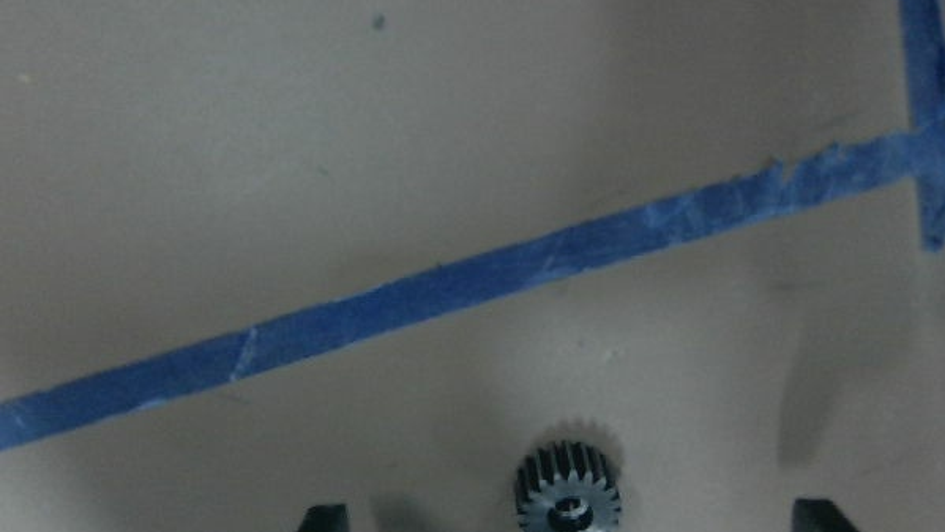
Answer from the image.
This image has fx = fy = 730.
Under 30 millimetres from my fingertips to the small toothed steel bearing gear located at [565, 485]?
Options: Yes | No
Yes
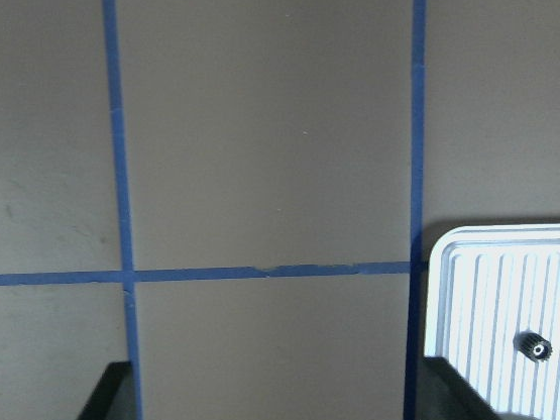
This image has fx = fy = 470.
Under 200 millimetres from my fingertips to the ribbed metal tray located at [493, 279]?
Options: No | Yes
No
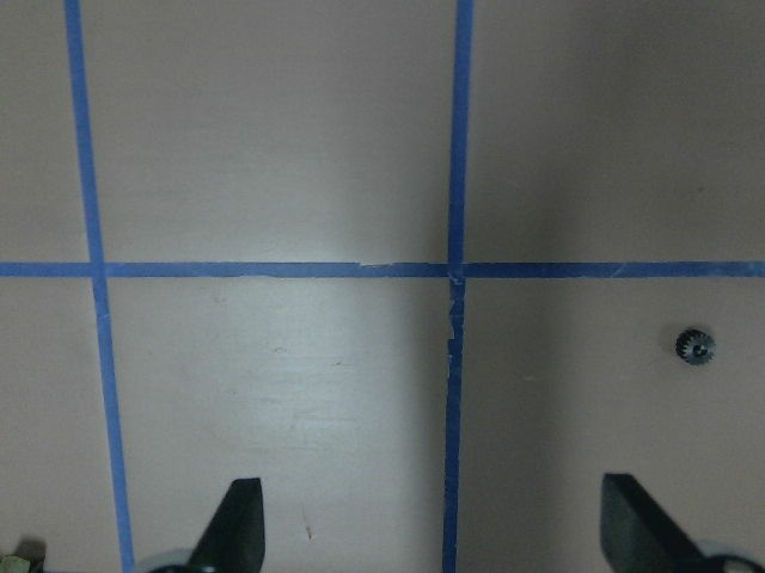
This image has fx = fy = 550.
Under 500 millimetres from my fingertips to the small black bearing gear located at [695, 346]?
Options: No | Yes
Yes
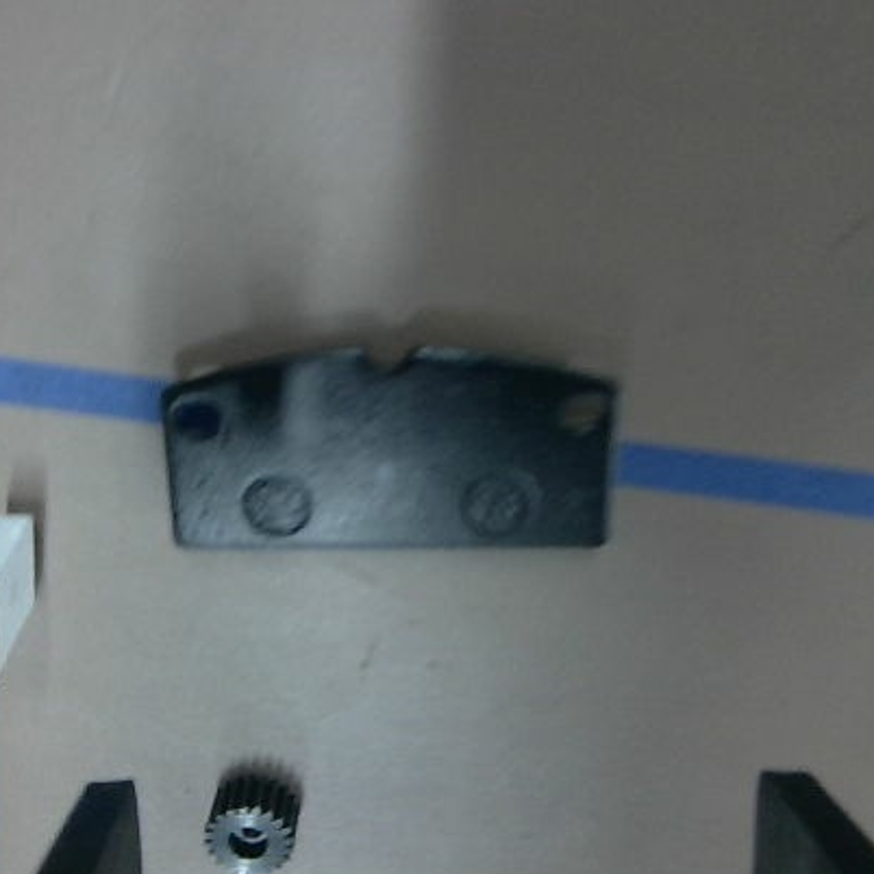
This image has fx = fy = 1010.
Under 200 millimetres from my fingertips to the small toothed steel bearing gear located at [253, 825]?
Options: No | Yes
Yes
